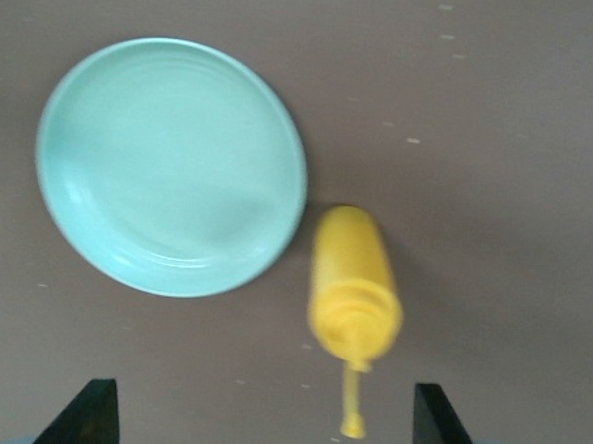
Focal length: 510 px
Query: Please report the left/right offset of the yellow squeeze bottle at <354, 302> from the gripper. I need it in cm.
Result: right: 3.8 centimeters
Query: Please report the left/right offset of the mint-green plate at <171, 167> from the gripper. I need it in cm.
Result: left: 9.0 centimeters
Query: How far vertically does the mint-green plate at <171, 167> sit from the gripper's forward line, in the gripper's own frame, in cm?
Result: up: 6.5 centimeters
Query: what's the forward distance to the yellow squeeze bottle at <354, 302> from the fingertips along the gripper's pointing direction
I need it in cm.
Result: 10.3 centimeters
